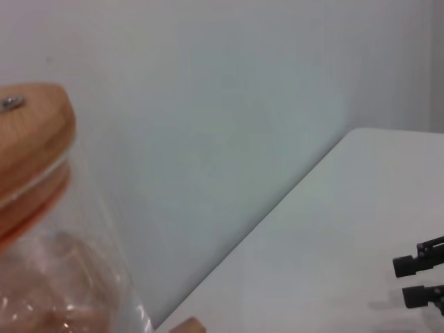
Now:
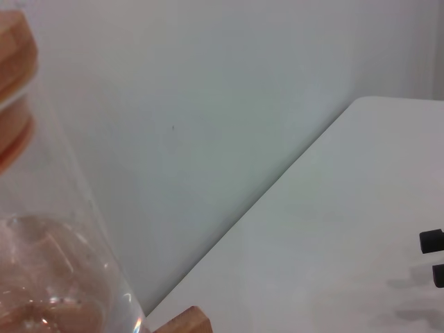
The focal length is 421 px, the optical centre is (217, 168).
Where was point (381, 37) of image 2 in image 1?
[375, 73]
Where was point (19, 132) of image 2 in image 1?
[61, 179]
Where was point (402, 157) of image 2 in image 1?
[389, 188]
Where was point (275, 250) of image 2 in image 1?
[268, 271]
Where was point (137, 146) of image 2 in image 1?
[145, 175]
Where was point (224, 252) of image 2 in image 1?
[221, 272]
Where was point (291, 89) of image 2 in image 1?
[287, 122]
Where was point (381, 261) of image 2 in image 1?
[363, 284]
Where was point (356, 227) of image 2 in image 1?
[343, 252]
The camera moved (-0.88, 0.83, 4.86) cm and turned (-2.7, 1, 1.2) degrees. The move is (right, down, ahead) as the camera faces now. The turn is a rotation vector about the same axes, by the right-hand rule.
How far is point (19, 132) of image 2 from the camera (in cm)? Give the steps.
In image 1: (61, 179)
Lens distortion: small
With the camera's turn undone = (61, 179) rotated by (2.7, -1, -1.2) degrees = (53, 163)
Shift in x = 53 - 19 = 34 px
Pixels from centre = 53 - 217 = -164 px
Depth = (focal length × move right - pixels from centre × move ahead) / shift = (421 × (-0.88) - (-164) × 4.86) / 34 = (-370.48 - (-797.04)) / 34 = 426.56 / 34 = 12.5 cm
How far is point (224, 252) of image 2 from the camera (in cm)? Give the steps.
In image 1: (221, 272)
Lens distortion: small
With the camera's turn undone = (221, 272) rotated by (2.7, -1, -1.2) degrees = (216, 251)
Shift in x = 216 - 224 = -8 px, too small to triangulate
Estimated depth ≈ 47.6 cm
